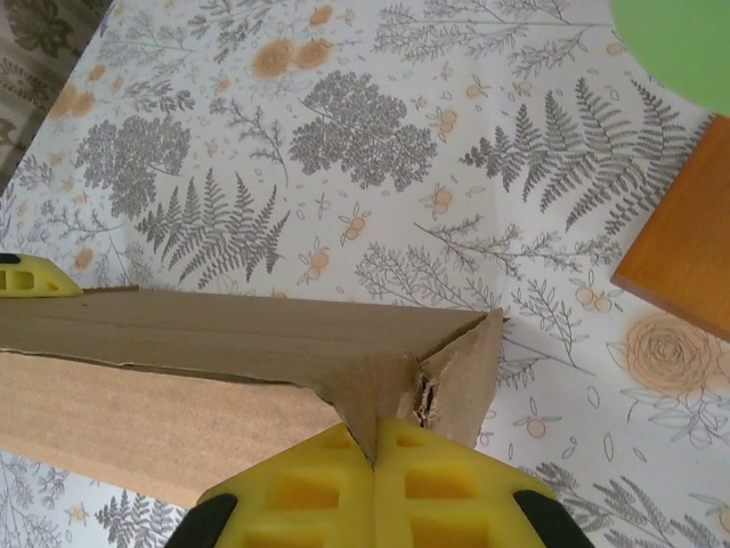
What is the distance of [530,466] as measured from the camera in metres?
0.234

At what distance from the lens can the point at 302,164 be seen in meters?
0.343

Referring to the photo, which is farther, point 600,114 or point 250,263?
point 250,263

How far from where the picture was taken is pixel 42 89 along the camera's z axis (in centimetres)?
55.2

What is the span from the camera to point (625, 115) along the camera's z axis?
263mm

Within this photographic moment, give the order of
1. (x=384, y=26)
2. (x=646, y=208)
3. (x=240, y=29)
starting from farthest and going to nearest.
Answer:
(x=240, y=29)
(x=384, y=26)
(x=646, y=208)

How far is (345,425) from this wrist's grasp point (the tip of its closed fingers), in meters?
0.012

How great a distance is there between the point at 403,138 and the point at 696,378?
22.4 centimetres

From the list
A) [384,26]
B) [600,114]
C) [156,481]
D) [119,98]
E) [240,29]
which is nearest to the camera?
[156,481]

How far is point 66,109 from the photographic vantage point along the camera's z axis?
486 mm

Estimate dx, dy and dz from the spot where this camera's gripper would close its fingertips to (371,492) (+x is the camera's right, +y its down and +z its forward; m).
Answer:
(-0.001, -0.004, -0.029)

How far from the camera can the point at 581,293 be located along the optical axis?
247mm

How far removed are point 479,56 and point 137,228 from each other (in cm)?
31.5

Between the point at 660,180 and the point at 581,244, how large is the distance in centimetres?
5.5

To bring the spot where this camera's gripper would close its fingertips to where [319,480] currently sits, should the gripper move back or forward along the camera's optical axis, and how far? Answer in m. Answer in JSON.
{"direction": "back", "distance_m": 0.021}

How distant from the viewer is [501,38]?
1.013 feet

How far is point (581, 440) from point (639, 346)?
5.7 centimetres

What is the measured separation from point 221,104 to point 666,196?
0.348 m

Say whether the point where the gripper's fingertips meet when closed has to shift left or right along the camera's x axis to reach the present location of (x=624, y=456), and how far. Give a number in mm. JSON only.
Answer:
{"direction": "right", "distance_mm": 127}

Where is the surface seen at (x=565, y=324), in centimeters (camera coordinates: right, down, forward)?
(10.9, 2.8, 24.6)

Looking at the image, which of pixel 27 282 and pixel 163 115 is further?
pixel 163 115

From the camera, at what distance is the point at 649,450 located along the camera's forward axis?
21.7 cm

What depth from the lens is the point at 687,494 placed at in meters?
0.207

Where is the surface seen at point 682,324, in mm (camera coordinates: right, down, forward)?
(161, 26, 225)

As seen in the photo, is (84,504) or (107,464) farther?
(84,504)

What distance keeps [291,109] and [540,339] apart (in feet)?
0.853

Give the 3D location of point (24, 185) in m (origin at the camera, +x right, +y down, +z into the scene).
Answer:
(-0.372, -0.095, 0.476)
